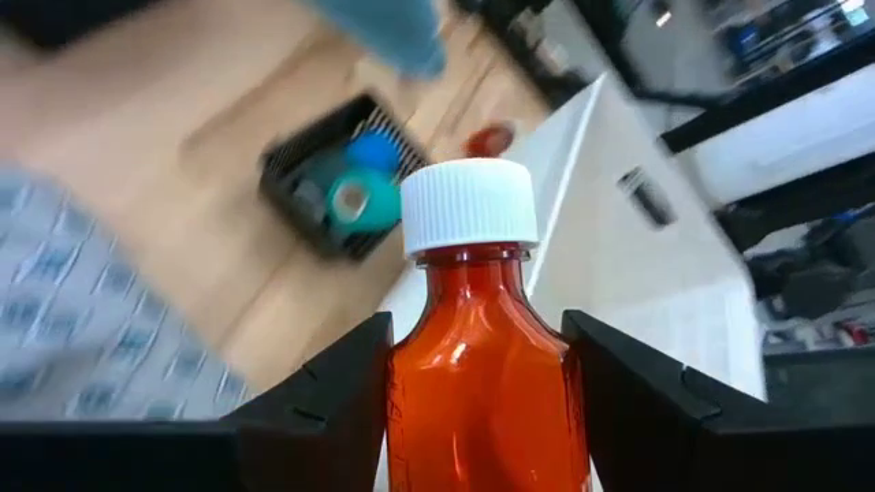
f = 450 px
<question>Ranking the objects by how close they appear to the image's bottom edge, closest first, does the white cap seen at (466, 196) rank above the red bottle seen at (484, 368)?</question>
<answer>No.</answer>
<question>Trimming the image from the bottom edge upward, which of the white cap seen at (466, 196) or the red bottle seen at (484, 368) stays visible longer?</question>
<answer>The white cap.</answer>
